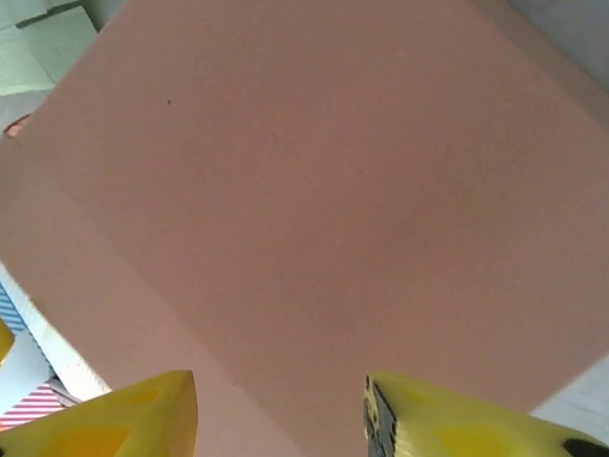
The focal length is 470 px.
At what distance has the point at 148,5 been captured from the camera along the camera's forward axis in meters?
0.115

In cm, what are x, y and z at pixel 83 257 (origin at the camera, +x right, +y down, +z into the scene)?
(-6.2, 0.8, 12.8)

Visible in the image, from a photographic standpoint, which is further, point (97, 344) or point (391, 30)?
point (97, 344)

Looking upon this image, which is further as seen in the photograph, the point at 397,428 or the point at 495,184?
the point at 495,184

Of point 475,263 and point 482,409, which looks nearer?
point 482,409

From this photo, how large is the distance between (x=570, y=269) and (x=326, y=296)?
5.6cm

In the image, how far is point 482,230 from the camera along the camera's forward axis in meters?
0.113

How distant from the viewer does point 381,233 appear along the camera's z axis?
0.116 metres

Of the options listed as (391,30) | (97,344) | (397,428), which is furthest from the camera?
(97,344)

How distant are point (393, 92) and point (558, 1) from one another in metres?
0.060

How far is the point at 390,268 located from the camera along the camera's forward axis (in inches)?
4.62

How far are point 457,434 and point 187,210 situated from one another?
0.081 m

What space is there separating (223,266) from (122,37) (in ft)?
0.211

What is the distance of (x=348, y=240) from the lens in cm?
11.8

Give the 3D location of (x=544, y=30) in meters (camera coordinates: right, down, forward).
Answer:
(0.068, -0.056, 0.136)

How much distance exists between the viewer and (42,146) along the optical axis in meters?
0.123

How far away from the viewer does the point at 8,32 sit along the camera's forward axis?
0.799ft

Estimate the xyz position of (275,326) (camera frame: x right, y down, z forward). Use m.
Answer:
(-0.008, 0.026, 0.123)

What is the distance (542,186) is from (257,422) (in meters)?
0.094

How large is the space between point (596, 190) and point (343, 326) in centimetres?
6.5

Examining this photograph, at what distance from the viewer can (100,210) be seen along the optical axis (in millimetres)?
124

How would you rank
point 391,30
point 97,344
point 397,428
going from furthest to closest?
point 97,344 → point 391,30 → point 397,428

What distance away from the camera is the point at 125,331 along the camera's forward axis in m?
0.131
